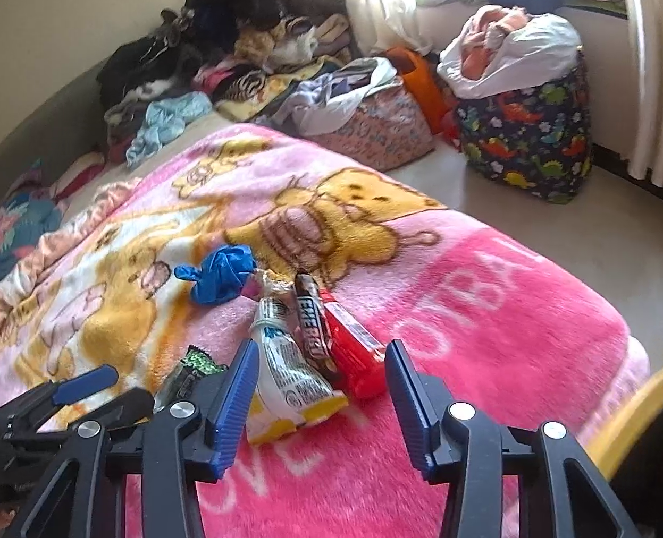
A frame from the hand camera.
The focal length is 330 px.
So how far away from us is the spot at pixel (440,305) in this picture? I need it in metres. 0.231
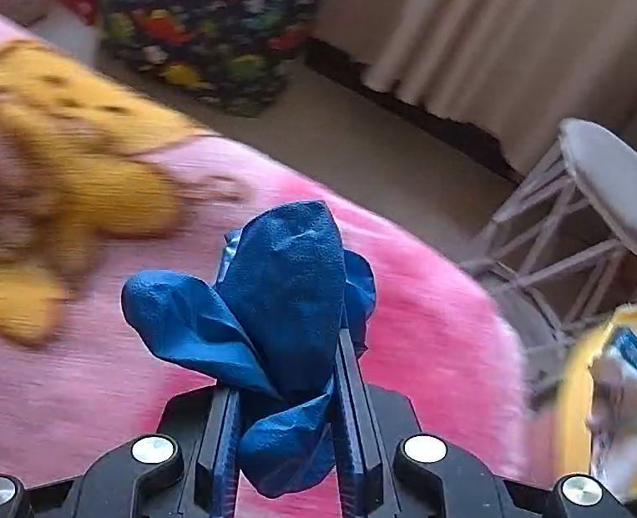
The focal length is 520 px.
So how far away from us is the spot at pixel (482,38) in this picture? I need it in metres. 1.112
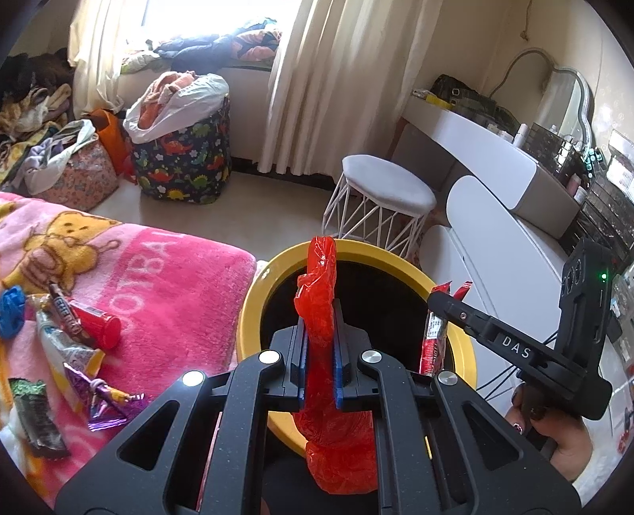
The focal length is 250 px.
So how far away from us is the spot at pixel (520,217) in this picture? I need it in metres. 0.437
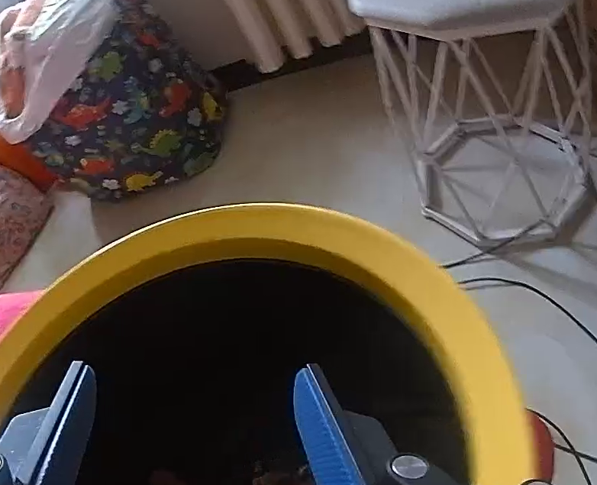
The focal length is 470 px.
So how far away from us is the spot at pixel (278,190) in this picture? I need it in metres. 1.086
